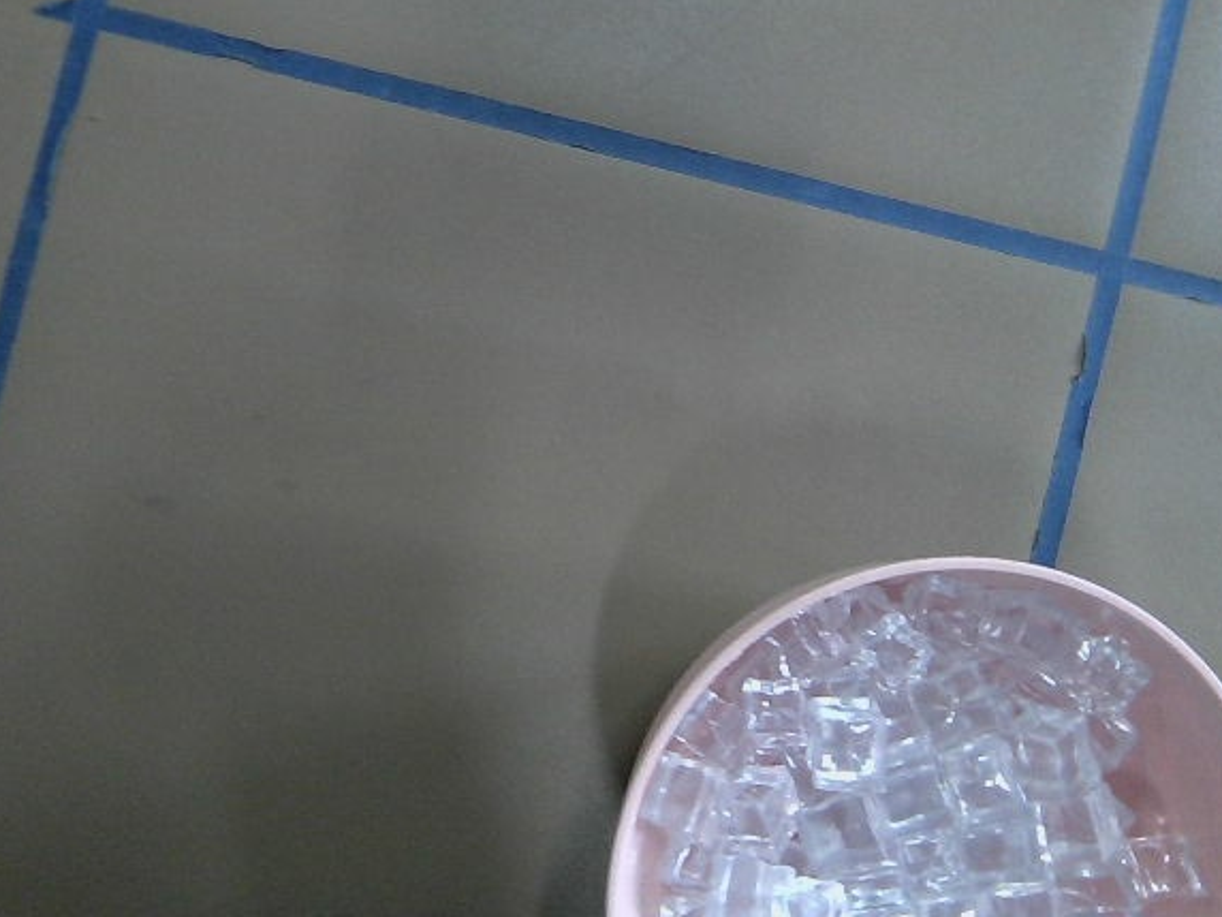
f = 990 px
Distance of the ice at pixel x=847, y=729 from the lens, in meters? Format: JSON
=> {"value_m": 0.318}
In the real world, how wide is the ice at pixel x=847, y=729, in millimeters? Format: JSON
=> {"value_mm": 24}
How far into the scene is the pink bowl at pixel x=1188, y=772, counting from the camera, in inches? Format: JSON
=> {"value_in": 12.5}
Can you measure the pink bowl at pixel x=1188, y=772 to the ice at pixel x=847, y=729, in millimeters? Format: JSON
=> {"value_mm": 111}
